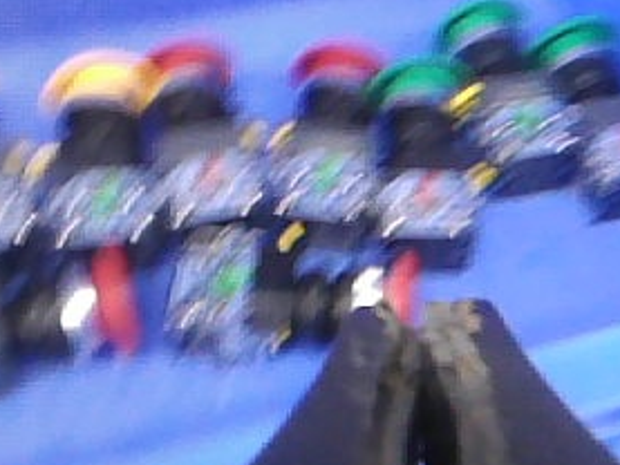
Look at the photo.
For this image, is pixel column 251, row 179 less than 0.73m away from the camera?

yep

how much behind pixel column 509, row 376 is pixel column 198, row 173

~0.286m

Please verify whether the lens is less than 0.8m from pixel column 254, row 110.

yep

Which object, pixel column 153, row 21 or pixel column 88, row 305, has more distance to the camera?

pixel column 153, row 21

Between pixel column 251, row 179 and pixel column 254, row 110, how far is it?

~0.062m

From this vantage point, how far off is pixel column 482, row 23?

~0.431m

